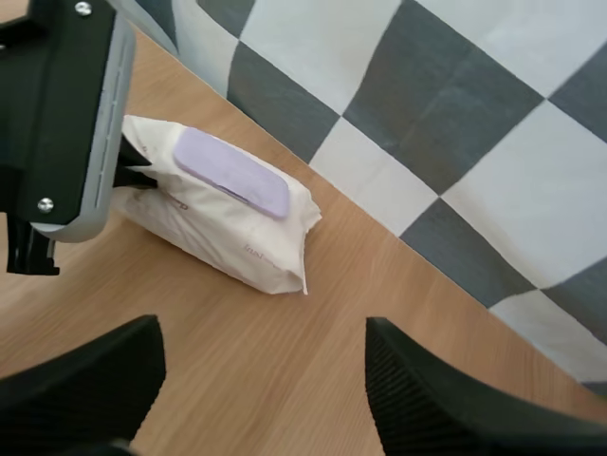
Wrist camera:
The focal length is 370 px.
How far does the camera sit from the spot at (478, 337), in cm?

Estimated at 46.1 centimeters.

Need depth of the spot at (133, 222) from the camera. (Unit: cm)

36.0 centimeters.

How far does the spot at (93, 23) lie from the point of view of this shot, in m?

I'd estimate 0.167 meters.

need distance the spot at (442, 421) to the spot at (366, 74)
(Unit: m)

It comes to 0.395 meters.

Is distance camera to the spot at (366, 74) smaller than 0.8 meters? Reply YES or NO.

YES.

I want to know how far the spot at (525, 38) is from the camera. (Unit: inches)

It's about 12.0 inches away.

